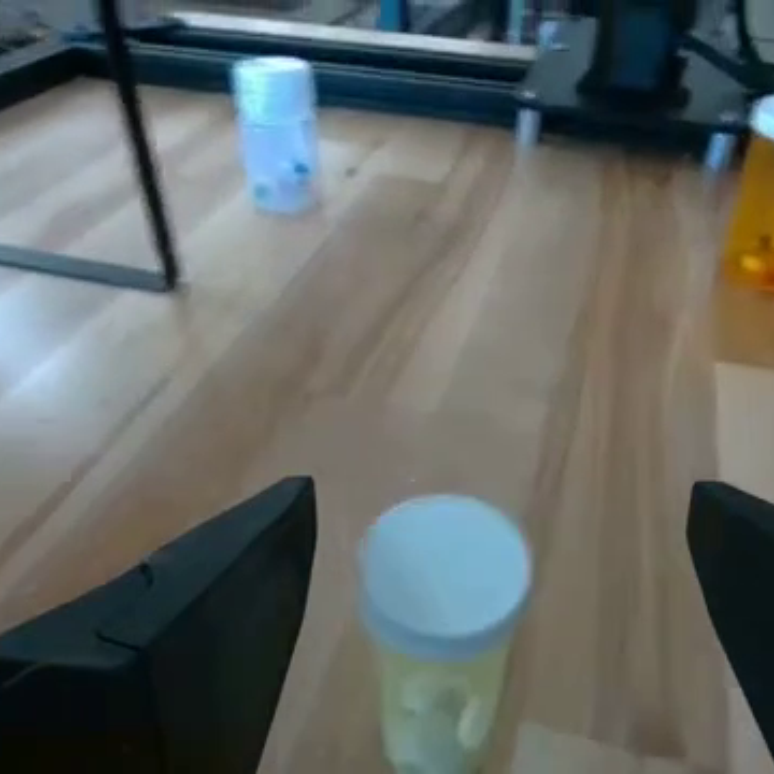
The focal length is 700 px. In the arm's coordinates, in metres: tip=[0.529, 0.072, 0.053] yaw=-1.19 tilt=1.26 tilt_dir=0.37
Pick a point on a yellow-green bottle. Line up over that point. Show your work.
Yellow-green bottle: pixel (441, 631)
Spot straight below the gripper: (517, 522)
Error right in the picture ≈ -0.012 m
Error up in the picture ≈ -0.018 m
Picture right, in the arm's axes = (cos(yaw), sin(yaw)) = (cos(-1.19), sin(-1.19)) = (0.372, -0.928)
Picture up, in the arm's axes = (-sin(yaw), cos(yaw)) = (0.928, 0.372)
Move = error right * picture right + error up * picture up = -0.012 * (0.372, -0.928) + (-0.018) * (0.928, 0.372) = (-0.021, 0.004) m
New position = tip + move = (0.529, 0.072) + (-0.021, 0.004) = (0.508, 0.076) m
Distance to move = sqrt((-0.021)^2 + 0.004^2) = 0.021 m
Lined up before the move (within 0.02 m)? 0.021 >= 0.02, so no
